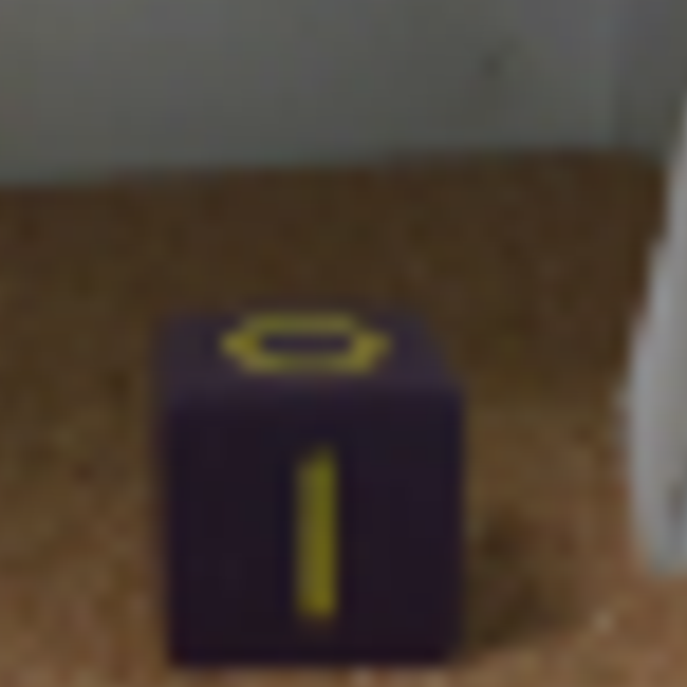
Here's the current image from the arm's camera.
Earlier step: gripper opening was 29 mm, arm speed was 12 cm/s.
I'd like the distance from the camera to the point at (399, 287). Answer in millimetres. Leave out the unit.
366

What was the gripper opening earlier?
It was 29 mm.

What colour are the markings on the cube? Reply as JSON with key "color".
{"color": "yellow"}

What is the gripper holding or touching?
The gripper doesn't appear to be holding or touching anything.

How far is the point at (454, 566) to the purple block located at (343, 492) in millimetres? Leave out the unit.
16

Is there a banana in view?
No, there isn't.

